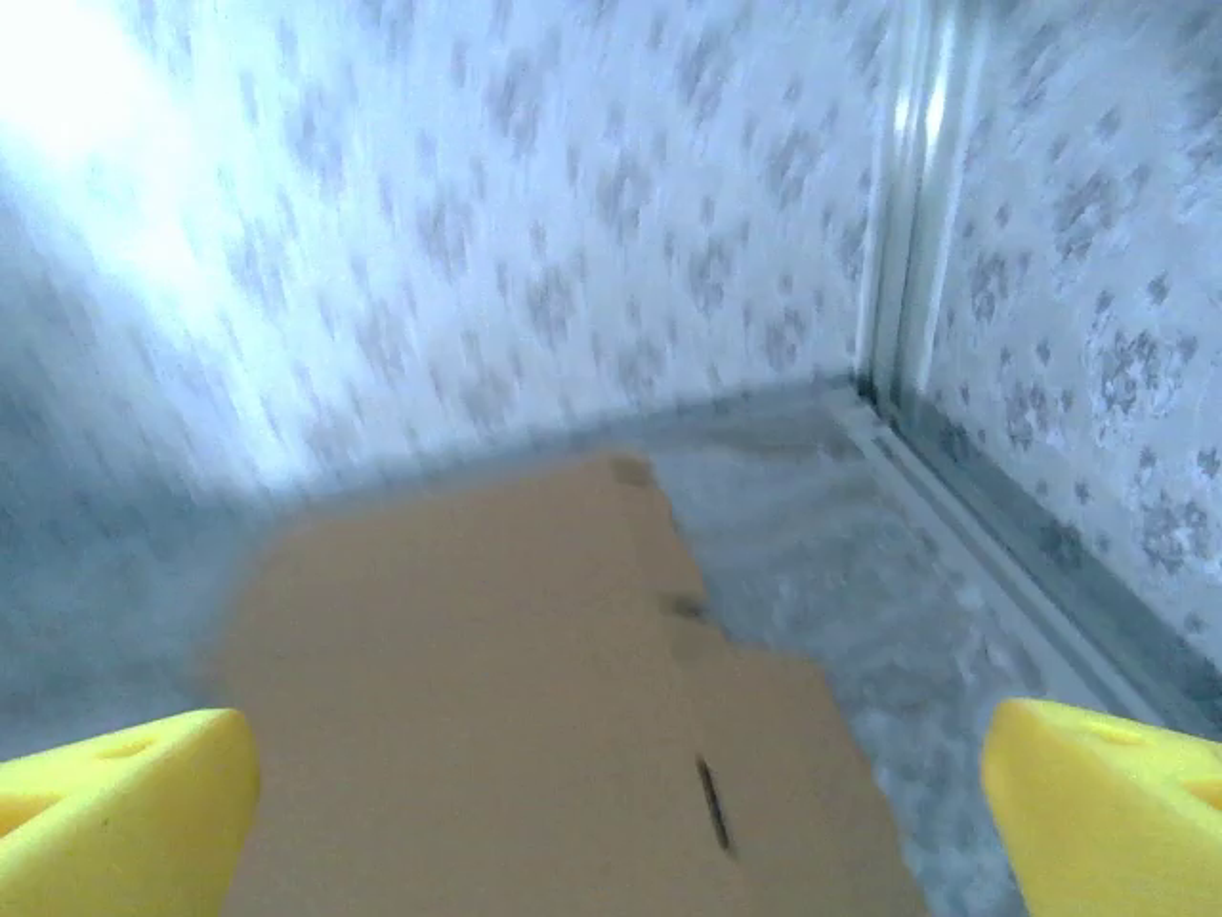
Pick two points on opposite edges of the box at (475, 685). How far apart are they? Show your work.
Physical size ≈ 32.6 cm
Endpoints: (224, 685), (825, 685)
Apparent size = 825 - 224 = 601 px
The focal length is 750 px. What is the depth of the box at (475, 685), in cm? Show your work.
Distance from the camera = focal length × physical size / apparent size = 750 × 32.6 / 601 = 40.7 cm
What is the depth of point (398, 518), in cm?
51.1
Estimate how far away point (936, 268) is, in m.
0.53
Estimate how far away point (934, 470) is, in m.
0.49
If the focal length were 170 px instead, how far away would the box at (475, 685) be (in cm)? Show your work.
Distance from the camera = focal length × physical size / apparent size = 170 × 32.6 / 601 = 9.2 cm
